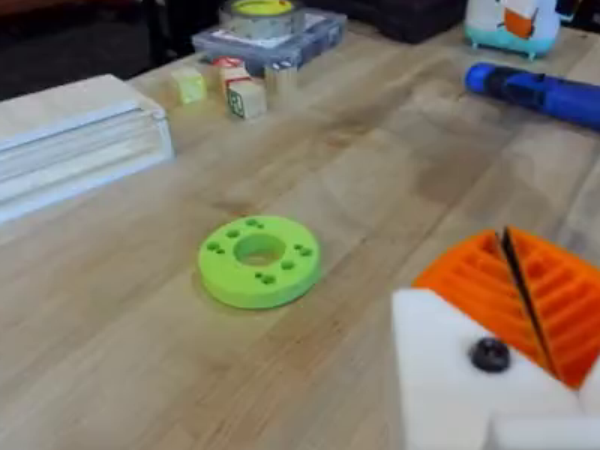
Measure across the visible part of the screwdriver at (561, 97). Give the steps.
Real size ≈ 4.3 cm
Endpoints: (556, 118), (566, 80)
Apparent size = √((566 − 556)² + (118 − 80)²) = 39 px
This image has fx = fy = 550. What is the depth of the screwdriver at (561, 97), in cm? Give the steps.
Distance = focal length × real size ÷ apparent size = 550 × 4.3 ÷ 39 = 60.6 cm
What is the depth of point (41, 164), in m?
0.478
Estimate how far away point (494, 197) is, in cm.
50.6
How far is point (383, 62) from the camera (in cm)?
76.1
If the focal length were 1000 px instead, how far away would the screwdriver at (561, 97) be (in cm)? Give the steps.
Distance = focal length × real size ÷ apparent size = 1000 × 4.3 ÷ 39 = 110.3 cm
